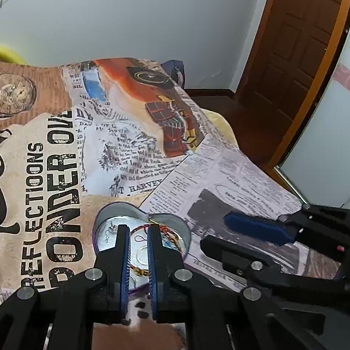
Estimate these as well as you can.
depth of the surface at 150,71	0.672 meters
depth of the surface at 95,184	0.254 meters
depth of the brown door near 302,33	1.315 meters
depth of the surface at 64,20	0.910 meters
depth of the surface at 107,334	0.146 meters
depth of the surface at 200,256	0.238 meters
